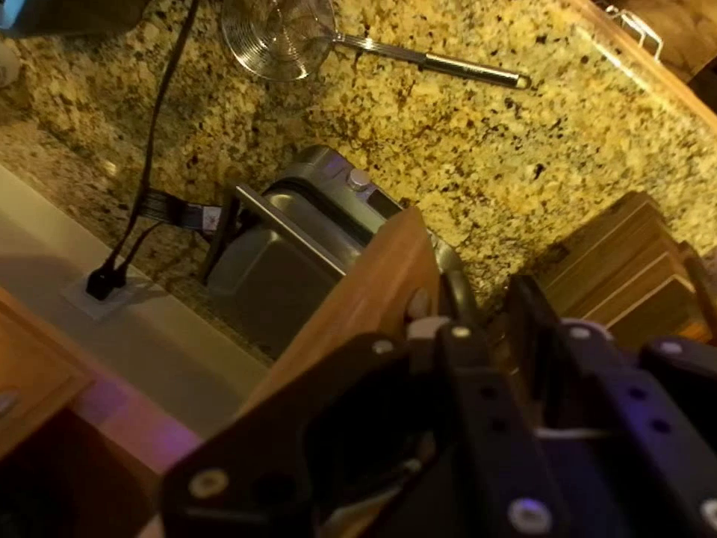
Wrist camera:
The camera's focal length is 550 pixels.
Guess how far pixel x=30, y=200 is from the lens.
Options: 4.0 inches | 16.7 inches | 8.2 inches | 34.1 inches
34.1 inches
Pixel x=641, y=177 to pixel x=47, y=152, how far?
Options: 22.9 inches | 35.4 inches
35.4 inches
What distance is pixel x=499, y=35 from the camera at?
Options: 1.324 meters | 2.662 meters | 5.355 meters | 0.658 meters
0.658 meters
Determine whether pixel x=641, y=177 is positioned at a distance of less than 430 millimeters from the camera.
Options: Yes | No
No
